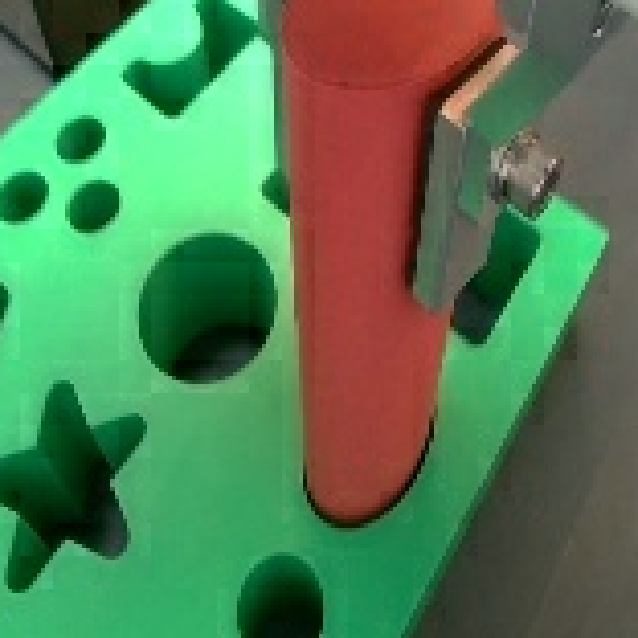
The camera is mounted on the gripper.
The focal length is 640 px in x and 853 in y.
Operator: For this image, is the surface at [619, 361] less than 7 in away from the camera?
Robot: No
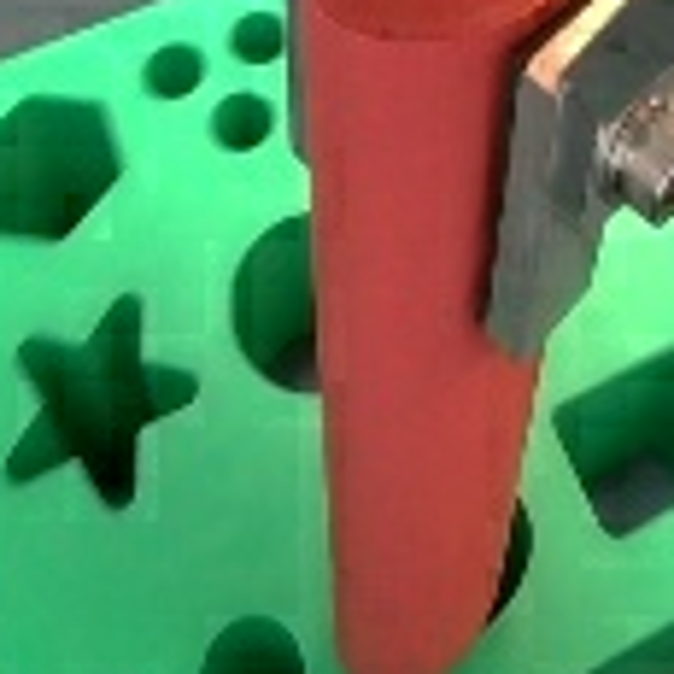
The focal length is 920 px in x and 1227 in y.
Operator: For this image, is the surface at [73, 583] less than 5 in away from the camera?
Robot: No
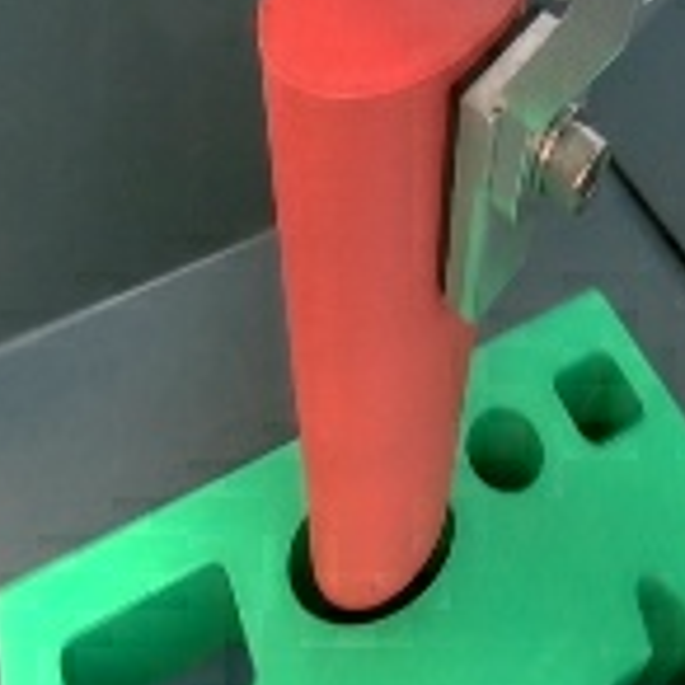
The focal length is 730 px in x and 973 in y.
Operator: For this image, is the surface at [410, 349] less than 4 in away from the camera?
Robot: No
